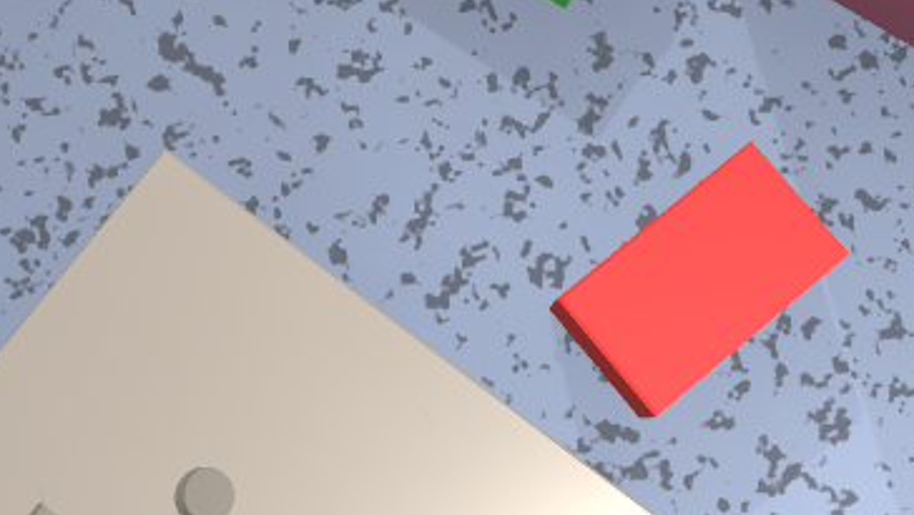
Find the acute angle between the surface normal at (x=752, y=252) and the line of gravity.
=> 0°
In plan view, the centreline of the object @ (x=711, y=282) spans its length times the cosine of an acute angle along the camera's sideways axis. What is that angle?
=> 39°
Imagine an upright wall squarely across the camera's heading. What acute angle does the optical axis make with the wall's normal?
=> 79°
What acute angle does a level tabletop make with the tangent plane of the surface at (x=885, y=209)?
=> 0°
